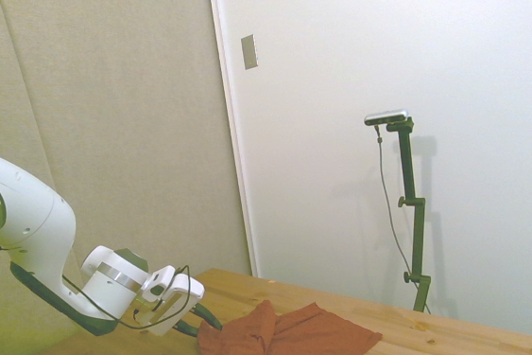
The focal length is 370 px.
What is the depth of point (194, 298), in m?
0.859
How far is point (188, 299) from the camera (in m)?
0.863
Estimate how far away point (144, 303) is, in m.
0.847
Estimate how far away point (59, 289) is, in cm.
63.2
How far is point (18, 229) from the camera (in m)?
0.524
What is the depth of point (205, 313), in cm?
90.2
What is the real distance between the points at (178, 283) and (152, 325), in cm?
16.4
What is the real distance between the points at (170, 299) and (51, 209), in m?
0.382
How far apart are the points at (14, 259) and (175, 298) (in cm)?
35.9
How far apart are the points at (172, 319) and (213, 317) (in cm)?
9.8
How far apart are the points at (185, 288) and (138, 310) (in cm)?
17.0
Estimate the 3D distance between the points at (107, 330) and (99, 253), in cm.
17.1
